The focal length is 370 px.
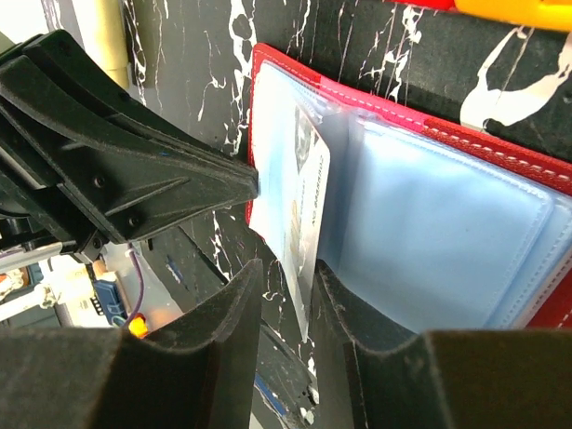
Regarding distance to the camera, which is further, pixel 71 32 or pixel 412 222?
pixel 71 32

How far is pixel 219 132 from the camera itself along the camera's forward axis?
0.749 feet

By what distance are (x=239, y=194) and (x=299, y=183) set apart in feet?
0.205

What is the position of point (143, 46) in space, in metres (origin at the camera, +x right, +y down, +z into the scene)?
(-0.110, -0.130, 0.283)

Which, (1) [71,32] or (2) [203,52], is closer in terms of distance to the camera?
(2) [203,52]

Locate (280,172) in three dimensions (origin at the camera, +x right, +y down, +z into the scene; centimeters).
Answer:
(-0.2, -1.9, 16.6)

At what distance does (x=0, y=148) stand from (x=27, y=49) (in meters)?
0.046

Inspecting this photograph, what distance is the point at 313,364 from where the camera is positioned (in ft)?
0.724

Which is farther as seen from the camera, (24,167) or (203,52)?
(203,52)

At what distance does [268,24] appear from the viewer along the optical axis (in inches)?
6.41

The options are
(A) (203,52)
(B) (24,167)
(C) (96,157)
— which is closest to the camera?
(B) (24,167)

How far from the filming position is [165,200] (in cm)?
20.1

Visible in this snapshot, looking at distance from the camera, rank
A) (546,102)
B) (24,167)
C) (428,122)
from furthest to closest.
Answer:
(24,167), (428,122), (546,102)

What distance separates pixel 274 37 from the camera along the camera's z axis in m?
0.162

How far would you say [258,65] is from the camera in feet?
0.554

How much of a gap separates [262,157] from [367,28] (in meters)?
0.080

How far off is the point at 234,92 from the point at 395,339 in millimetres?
166

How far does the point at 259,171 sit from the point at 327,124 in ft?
0.230

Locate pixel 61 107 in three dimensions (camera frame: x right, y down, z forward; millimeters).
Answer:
(-98, -47, 159)

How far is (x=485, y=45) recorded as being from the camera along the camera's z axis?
96mm

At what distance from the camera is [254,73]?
17.3 cm

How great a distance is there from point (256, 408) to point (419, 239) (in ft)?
0.910

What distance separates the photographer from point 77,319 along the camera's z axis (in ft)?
8.607
